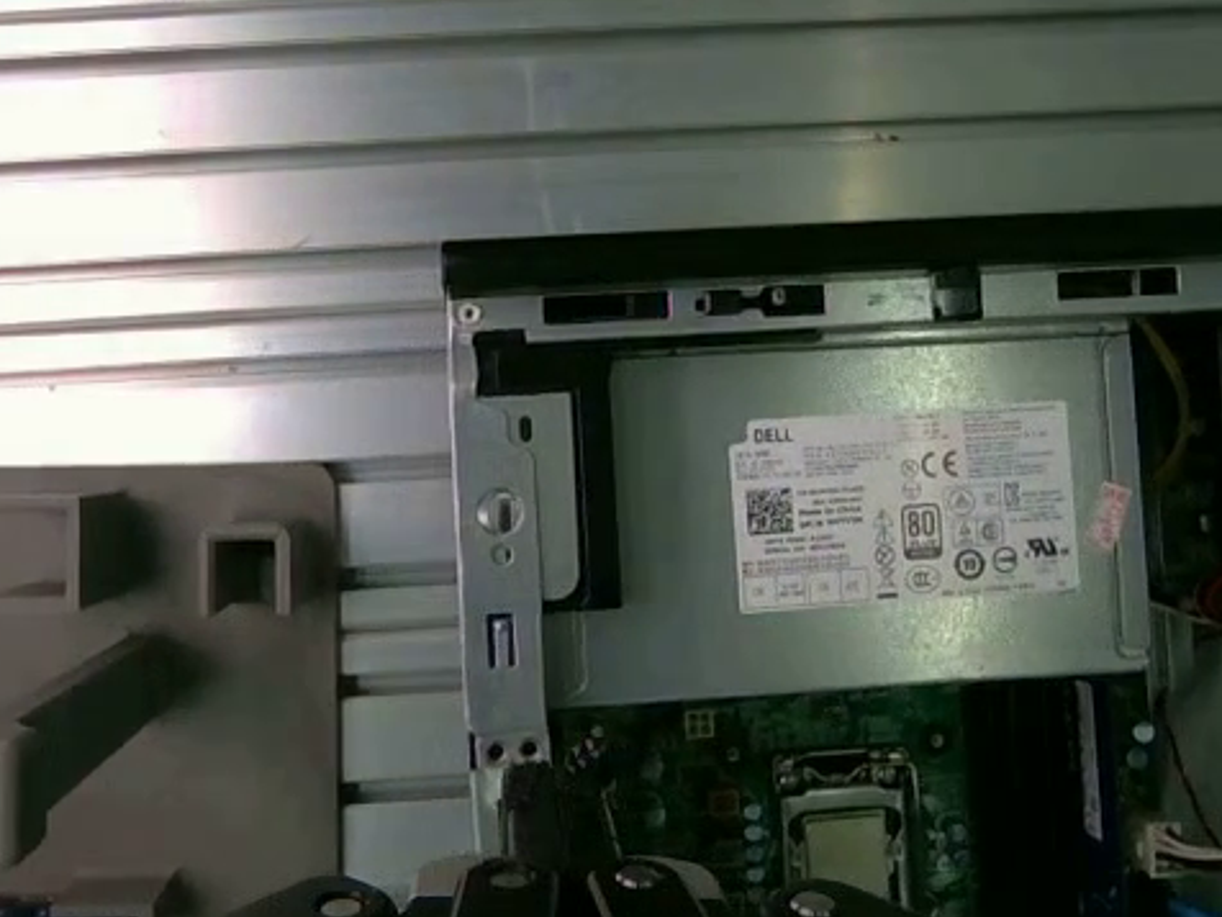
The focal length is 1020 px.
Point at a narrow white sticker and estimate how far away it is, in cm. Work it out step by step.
Pixel: (935, 502)
Opposite edges: (735, 517), (1071, 496)
Apparent size = √((1071 − 735)² + (517 − 496)²) = 337 px
Physical size ≈ 7.6 cm
Distance = focal length × physical size / apparent size = 1020 × 7.6 / 337 = 23.0 cm
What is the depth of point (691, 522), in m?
0.22
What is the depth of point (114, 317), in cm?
38.0
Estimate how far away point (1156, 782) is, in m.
0.36
